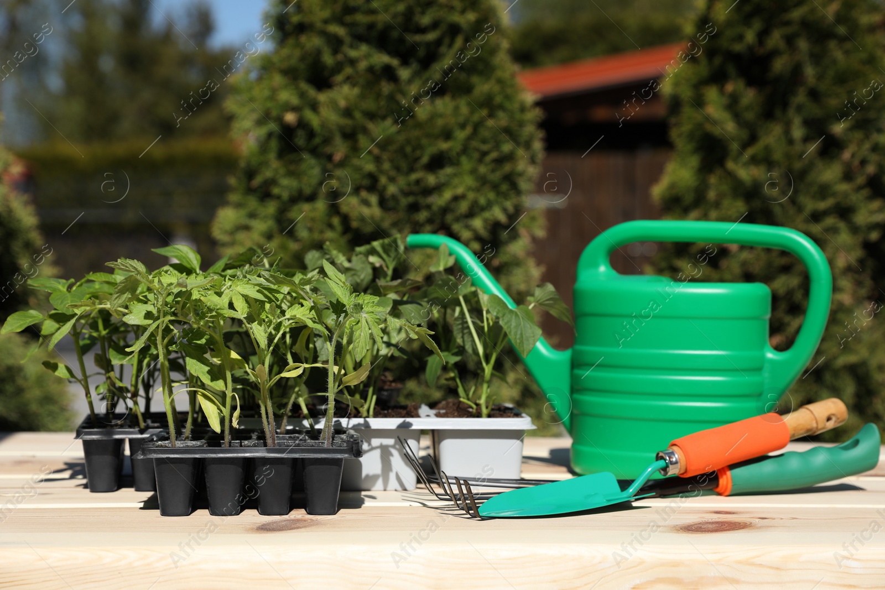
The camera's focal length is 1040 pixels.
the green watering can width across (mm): 189
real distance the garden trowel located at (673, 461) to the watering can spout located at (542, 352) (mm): 198
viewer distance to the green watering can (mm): 904
